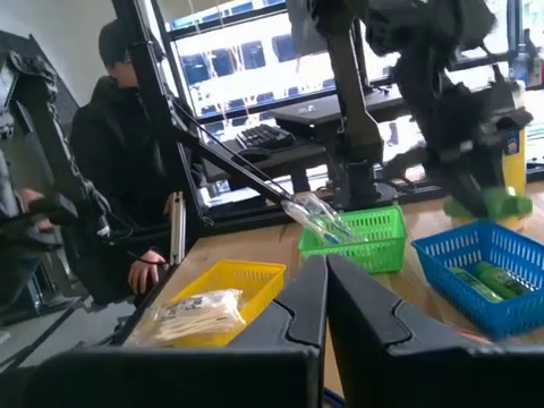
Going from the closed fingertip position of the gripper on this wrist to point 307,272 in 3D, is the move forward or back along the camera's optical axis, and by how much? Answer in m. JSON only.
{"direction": "back", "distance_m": 0.019}

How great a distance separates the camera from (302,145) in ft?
3.692

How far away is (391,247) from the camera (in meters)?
0.484

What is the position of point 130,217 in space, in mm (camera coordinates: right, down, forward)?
(-336, 31, 902)

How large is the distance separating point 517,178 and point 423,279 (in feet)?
0.655

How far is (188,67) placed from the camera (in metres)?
3.412

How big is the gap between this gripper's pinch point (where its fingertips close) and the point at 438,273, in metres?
0.357

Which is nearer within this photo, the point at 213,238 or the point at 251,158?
the point at 213,238

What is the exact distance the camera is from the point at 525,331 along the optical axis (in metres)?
0.342

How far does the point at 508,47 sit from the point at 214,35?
2550 mm

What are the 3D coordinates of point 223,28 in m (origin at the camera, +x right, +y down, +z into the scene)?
(-0.422, -1.551, 3.277)

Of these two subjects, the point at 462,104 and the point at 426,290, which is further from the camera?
the point at 426,290

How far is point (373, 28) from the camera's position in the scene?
17.03 inches

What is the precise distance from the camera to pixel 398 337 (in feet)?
0.194

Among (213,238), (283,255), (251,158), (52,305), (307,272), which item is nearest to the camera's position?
(307,272)

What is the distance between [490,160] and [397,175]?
106 millimetres

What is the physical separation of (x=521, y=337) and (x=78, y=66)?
3427 mm

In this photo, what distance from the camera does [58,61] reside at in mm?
2903

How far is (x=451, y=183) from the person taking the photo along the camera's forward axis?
397mm

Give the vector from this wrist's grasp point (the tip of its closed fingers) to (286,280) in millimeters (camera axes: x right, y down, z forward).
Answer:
(5, 95, 440)

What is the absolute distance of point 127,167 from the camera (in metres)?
0.961

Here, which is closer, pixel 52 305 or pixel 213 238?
pixel 213 238

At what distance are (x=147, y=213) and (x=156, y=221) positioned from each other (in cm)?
5.0

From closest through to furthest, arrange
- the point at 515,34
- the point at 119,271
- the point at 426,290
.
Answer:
the point at 426,290, the point at 119,271, the point at 515,34

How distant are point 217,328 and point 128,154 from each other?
2.371 ft

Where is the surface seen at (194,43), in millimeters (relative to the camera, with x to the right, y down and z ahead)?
(-692, -1441, 3341)

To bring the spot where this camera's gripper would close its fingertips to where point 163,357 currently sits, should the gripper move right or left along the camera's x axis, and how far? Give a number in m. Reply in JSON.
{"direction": "left", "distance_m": 0.028}
